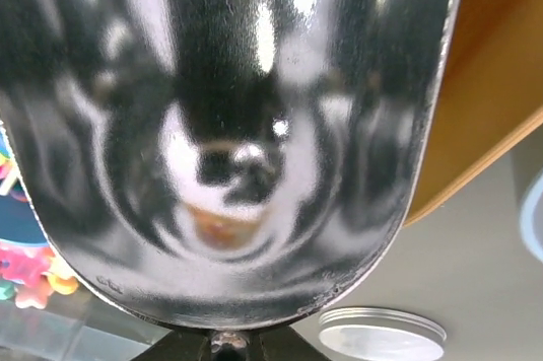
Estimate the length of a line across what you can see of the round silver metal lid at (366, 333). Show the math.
Real span ≈ 8.2 cm
Opposite edges: (319, 327), (442, 343)
Span in pixels = √((442 − 319)² + (343 − 327)²) = 124 px
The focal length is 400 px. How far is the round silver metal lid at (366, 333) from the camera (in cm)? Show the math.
Distance = focal length × real span / span in pixels = 400 × 8.2 / 124 = 26.5 cm
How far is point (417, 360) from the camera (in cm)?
30.8
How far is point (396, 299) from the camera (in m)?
0.24
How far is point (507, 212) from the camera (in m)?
0.15
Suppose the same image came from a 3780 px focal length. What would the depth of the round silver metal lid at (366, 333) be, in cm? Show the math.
Distance = focal length × real span / span in pixels = 3780 × 8.2 / 124 = 250.0 cm
